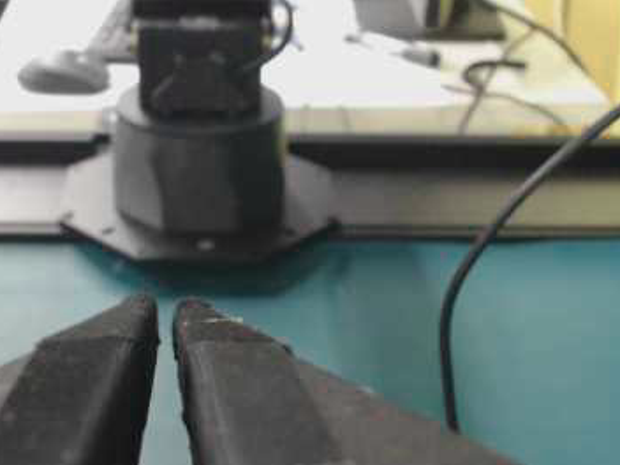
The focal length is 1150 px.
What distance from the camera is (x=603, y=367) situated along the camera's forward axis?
70.4cm

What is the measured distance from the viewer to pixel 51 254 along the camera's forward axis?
0.772 metres

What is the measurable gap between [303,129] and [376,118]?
7.8 centimetres

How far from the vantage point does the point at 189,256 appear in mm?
709

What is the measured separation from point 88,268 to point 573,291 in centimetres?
32.6

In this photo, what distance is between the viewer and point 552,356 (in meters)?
0.709

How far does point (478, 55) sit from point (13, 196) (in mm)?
594

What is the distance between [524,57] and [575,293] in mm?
523

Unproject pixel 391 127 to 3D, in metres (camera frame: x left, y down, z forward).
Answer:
(-0.077, -0.099, 1.103)

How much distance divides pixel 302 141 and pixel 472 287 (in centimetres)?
19.8

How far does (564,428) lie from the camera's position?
2.114 ft

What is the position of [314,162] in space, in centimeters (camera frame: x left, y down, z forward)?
(-0.3, -5.4, 90.3)

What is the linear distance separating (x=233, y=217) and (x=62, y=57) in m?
0.467

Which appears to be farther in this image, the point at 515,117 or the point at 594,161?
the point at 515,117

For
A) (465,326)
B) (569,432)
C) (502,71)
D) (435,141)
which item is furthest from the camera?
(502,71)

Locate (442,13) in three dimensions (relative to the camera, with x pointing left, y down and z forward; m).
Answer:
(-0.143, -0.237, 1.271)

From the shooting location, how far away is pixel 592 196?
0.894 meters

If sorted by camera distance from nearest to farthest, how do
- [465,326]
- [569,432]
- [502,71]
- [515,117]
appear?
[569,432] < [465,326] < [515,117] < [502,71]

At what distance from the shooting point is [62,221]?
748mm

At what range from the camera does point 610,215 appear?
86.5 centimetres

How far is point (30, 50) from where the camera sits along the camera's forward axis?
1186mm

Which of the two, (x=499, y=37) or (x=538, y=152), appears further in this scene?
(x=499, y=37)
